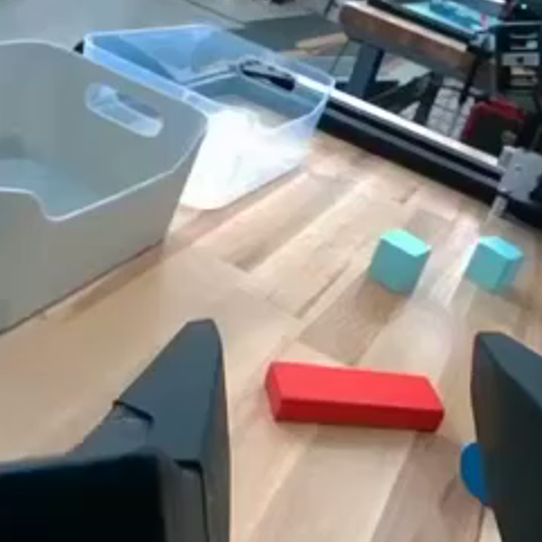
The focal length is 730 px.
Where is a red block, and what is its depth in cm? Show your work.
Position in the image: (322, 394)
Endpoints: (265, 389), (442, 403)
Size in the image = √((442 − 265)² + (403 − 389)²) = 178 px
True size ≈ 9.2 cm
Depth = focal length × true size / size in the image = 730 × 9.2 / 178 = 37.7 cm
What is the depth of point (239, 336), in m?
0.39
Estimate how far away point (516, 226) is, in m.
0.70
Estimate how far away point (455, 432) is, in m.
0.38
